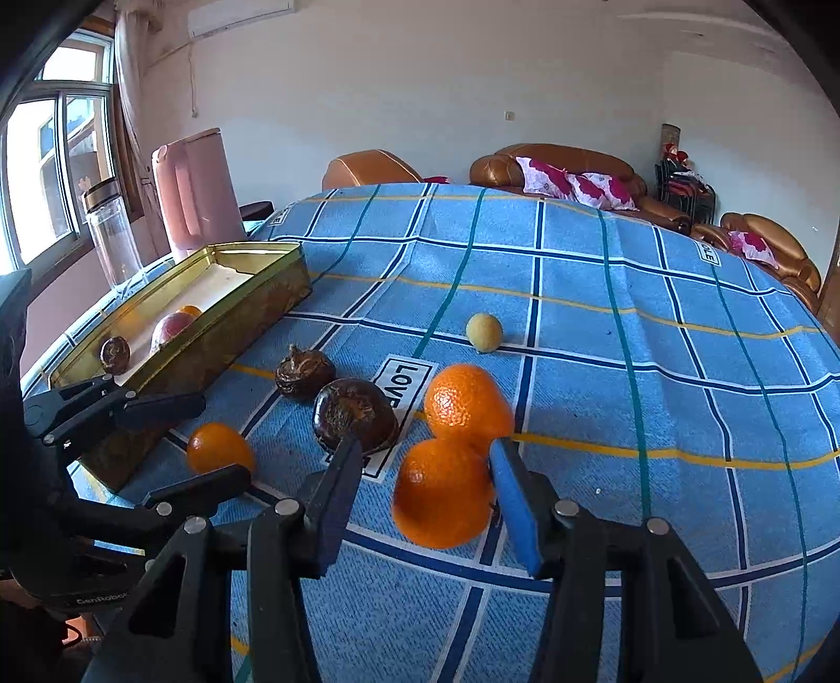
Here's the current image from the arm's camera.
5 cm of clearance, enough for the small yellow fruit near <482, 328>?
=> yes
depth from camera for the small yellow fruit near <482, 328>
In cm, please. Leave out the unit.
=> 21.8
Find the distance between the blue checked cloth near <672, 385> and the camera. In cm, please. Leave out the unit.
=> 18.4
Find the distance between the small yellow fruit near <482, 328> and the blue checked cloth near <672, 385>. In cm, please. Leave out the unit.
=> 15.1
